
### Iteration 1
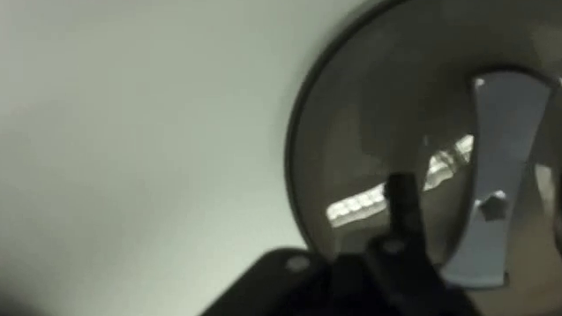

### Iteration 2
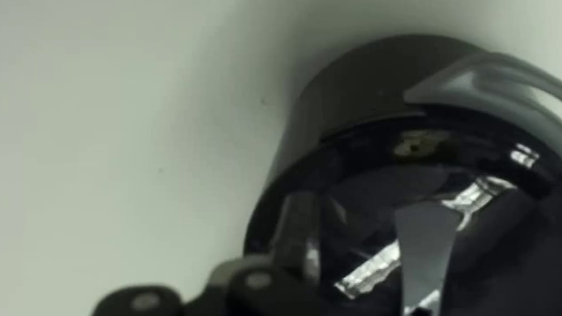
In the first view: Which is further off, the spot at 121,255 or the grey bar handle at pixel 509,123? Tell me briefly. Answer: It would be the spot at 121,255.
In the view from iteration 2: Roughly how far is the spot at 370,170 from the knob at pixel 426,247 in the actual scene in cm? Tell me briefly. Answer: roughly 2.9 centimeters
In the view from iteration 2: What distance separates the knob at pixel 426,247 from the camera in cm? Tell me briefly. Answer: The knob at pixel 426,247 sits about 18.3 centimeters away.
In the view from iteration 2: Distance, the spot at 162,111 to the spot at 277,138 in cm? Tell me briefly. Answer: roughly 5.0 centimeters
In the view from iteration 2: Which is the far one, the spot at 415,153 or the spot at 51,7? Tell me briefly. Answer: The spot at 51,7 sits farther back.
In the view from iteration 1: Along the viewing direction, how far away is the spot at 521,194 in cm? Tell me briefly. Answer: Somewhere near 16.8 centimeters.
